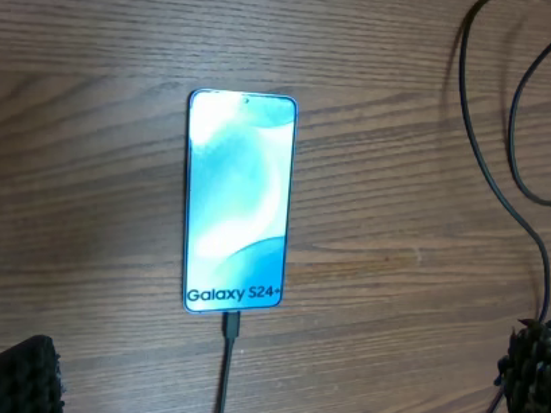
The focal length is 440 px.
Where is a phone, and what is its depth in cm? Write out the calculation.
Pixel: (240, 123)
Opposite edges: (233, 309), (244, 93)
Apparent size = √((244 − 233)² + (309 − 93)²) = 216 px
Physical size ≈ 15.7 cm
Distance from the camera = focal length × physical size ÷ apparent size = 440 × 15.7 ÷ 216 = 32.0 cm
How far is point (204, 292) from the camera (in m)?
0.32
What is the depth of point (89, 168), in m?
0.28
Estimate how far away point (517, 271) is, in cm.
42.3
